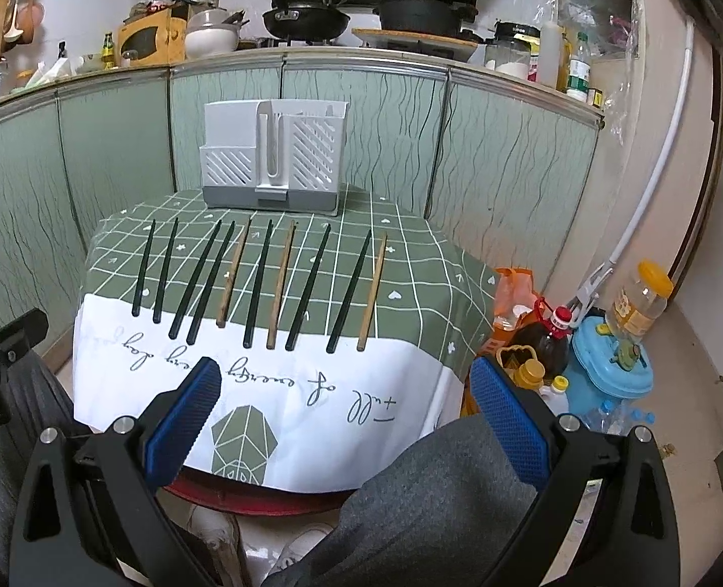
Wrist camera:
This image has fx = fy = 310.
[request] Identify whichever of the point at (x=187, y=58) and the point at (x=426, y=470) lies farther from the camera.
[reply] the point at (x=187, y=58)
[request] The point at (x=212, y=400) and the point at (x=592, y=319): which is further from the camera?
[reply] the point at (x=592, y=319)
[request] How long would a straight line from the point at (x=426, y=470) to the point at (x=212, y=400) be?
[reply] 0.16 m
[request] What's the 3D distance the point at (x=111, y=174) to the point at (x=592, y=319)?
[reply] 1.43 m
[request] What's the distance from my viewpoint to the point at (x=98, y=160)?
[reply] 0.58 m
